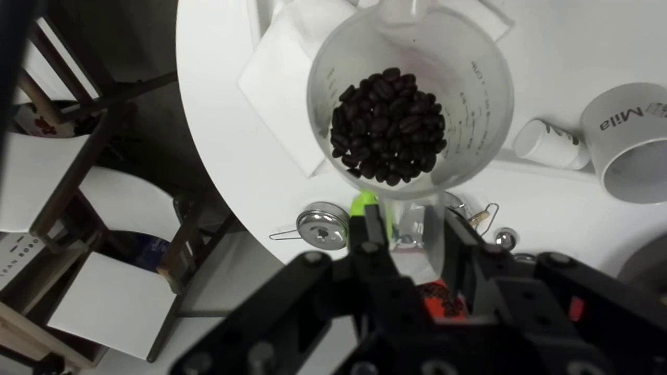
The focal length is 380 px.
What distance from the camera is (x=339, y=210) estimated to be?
0.620m

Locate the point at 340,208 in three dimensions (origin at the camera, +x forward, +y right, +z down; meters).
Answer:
(0.626, 0.013, 0.035)

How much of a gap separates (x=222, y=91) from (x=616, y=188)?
48.4 cm

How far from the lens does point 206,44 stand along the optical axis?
0.498m

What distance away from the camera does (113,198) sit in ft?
4.378

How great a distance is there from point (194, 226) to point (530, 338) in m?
1.320

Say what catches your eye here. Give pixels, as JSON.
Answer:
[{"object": "clear jug", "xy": [487, 94]}]

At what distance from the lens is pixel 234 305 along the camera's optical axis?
1.300 metres

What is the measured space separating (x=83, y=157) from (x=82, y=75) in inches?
8.64

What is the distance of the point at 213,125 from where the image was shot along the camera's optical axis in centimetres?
58.8

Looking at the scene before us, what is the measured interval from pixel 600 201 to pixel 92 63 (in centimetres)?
119.3

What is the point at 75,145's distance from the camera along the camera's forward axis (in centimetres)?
104.8

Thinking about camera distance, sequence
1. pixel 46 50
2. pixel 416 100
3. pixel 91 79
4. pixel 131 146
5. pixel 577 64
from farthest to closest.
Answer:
pixel 131 146 > pixel 91 79 > pixel 46 50 > pixel 577 64 > pixel 416 100

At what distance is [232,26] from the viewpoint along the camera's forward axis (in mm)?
470

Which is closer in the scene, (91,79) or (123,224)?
(91,79)

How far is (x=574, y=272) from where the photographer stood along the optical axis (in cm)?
11.5

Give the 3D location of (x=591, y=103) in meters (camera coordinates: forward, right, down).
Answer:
(0.411, 0.278, -0.090)
